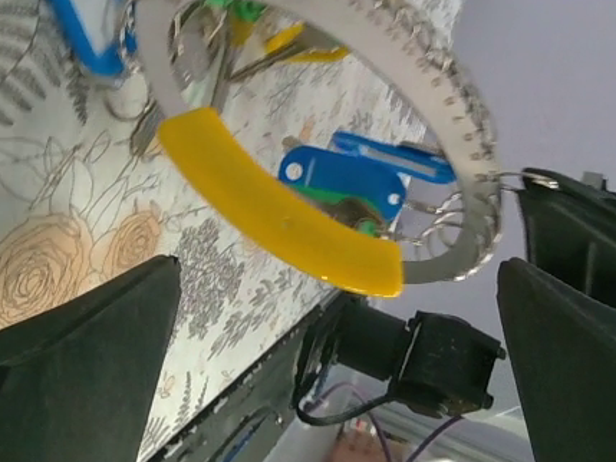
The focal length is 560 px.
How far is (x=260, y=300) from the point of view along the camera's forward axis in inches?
13.18

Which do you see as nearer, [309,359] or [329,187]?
[329,187]

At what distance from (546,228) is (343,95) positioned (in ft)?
0.597

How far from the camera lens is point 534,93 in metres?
0.724

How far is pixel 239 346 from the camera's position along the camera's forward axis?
0.326 meters

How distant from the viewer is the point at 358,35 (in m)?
0.142

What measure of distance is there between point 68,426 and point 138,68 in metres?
0.098

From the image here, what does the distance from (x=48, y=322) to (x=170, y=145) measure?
0.056 meters

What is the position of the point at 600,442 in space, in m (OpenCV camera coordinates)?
(0.047, 0.034, 0.088)

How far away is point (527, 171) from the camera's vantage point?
186mm

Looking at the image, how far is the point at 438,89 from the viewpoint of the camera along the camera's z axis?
5.98 inches

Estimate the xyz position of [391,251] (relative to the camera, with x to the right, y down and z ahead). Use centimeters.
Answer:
(2.4, 0.6, 16.2)

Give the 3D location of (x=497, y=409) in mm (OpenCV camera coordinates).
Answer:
(169, 160, 497)

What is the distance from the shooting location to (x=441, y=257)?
0.181 metres

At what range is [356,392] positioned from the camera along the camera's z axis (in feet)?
2.138

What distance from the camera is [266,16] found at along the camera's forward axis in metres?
0.215

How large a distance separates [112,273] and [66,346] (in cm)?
9.4

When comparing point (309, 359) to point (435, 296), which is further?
point (435, 296)

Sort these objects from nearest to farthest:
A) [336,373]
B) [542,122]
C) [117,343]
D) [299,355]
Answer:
[117,343]
[299,355]
[336,373]
[542,122]

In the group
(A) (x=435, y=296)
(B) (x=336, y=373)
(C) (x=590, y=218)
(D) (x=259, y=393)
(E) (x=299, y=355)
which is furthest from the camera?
(A) (x=435, y=296)

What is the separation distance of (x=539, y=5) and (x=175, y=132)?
0.708m

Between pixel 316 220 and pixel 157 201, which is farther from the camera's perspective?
pixel 157 201

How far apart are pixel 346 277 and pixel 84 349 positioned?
0.248 feet
